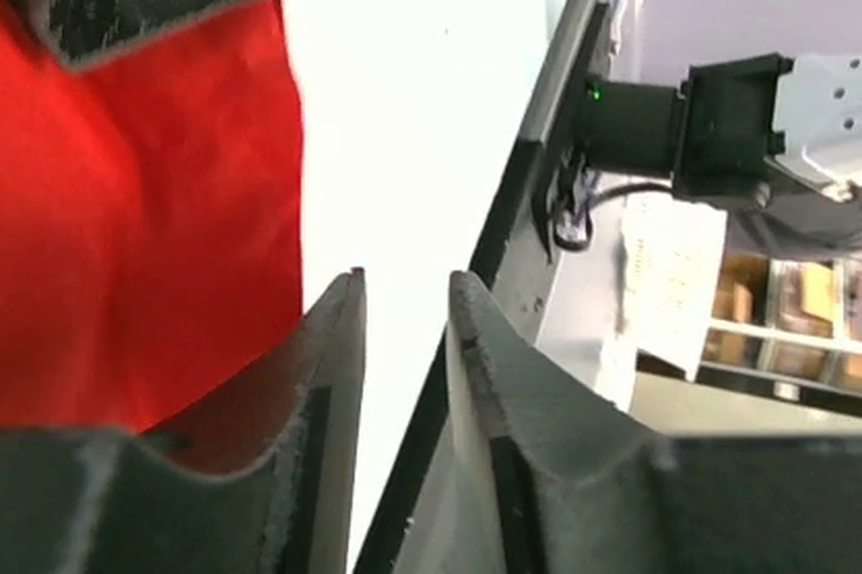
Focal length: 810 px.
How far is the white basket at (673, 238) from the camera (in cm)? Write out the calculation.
Physical span ≈ 10.4 cm
Edges: (626, 277), (713, 292)
Span in pixels = √((713 - 626)² + (292 - 277)²) = 88 px
Distance from the camera = focal length · physical span / span in pixels = 810 · 10.4 / 88 = 95.7 cm
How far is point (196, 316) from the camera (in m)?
0.155
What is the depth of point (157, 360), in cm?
15.0
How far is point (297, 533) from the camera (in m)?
0.068
